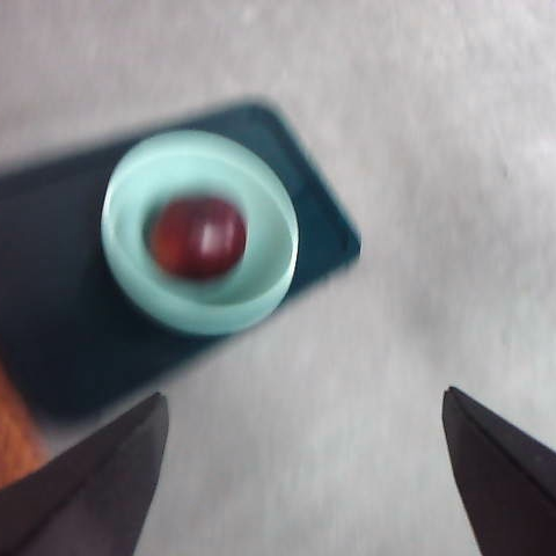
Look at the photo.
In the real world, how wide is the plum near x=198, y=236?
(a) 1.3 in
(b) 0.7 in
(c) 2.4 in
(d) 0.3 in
(c) 2.4 in
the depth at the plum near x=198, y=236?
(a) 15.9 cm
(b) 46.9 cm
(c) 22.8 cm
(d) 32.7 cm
(d) 32.7 cm
